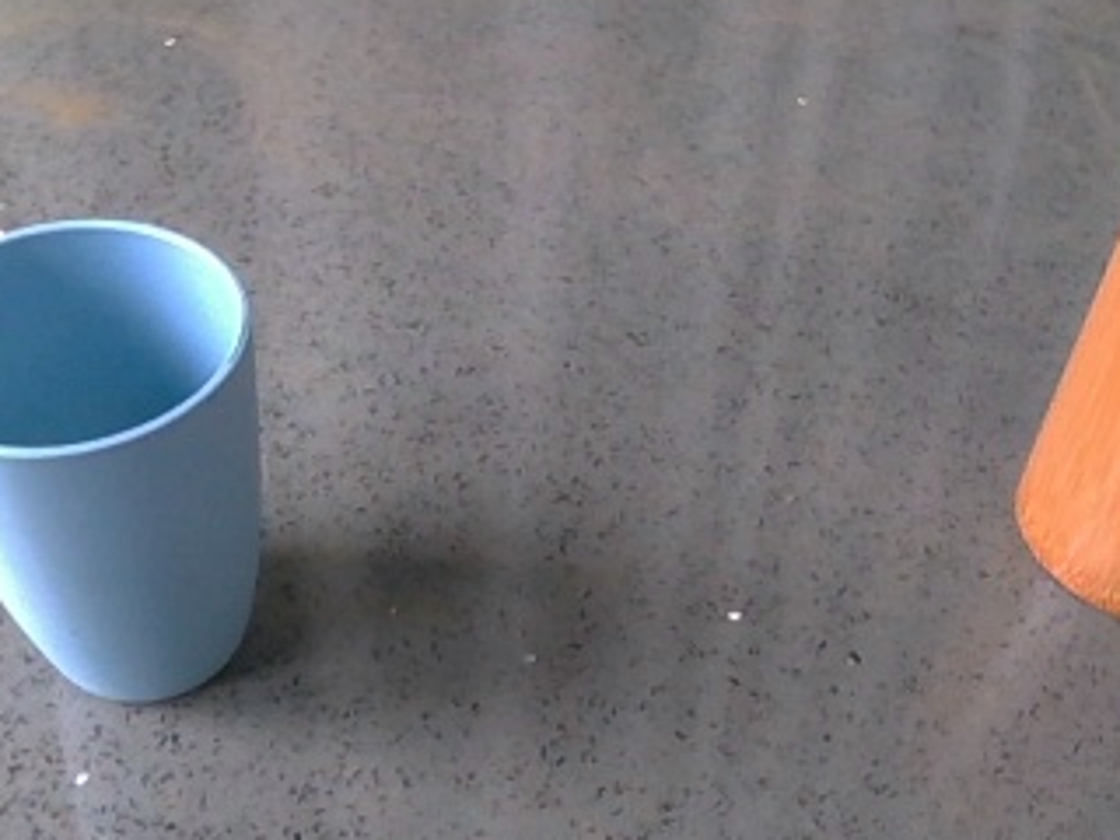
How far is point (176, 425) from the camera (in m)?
0.282
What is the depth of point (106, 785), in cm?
34.9
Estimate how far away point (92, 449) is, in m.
0.279
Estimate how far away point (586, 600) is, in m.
0.388
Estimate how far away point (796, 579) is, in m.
0.396
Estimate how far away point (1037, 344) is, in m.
0.461
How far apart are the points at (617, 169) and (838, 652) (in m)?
0.236
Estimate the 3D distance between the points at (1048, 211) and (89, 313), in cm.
36.7
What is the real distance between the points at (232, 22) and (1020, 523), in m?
0.400
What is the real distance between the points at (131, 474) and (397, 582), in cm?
12.5
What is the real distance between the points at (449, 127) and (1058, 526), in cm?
28.4
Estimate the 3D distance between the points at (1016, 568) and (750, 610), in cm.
8.3
